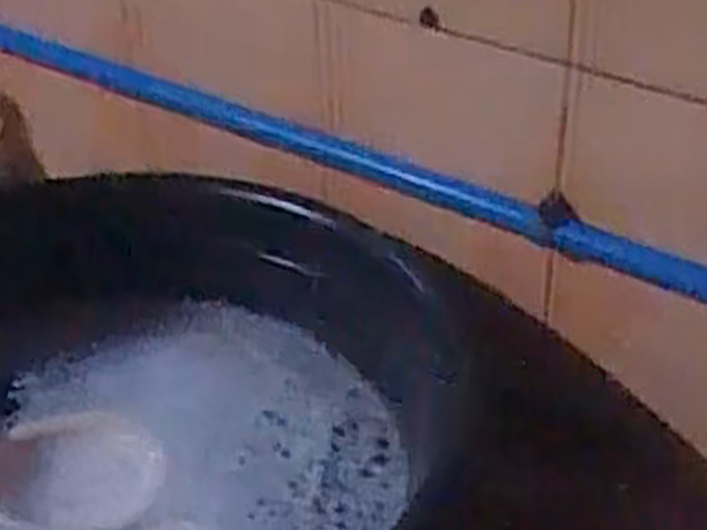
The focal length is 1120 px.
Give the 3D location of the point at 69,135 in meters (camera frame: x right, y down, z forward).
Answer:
(-0.254, -0.116, 1.022)

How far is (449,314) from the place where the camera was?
0.789 metres

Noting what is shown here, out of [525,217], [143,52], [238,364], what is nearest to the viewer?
[525,217]

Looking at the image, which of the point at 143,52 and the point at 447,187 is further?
the point at 143,52

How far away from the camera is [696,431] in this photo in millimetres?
746

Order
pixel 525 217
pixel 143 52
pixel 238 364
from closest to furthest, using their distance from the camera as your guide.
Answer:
pixel 525 217
pixel 238 364
pixel 143 52

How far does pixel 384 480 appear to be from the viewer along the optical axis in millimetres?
702

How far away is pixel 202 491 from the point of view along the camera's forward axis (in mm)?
717

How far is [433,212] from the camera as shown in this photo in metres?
0.783

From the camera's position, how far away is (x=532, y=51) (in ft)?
2.331

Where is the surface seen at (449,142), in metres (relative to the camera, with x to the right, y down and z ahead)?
(0.071, -0.091, 0.826)

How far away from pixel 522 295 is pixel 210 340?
0.794 feet

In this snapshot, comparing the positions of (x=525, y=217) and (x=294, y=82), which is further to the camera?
(x=294, y=82)

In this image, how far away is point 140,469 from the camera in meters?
0.722

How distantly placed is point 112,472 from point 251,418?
0.097 metres

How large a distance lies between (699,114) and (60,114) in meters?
0.582

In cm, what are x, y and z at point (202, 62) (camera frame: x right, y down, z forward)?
(-11.8, -15.9, 89.2)

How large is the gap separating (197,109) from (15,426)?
28.1 centimetres

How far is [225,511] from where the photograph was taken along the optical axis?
2.282ft

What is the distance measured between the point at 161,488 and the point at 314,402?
11.8 cm

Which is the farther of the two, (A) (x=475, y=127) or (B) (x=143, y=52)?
(B) (x=143, y=52)

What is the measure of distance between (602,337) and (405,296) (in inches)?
5.66

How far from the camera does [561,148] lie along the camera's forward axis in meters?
0.773
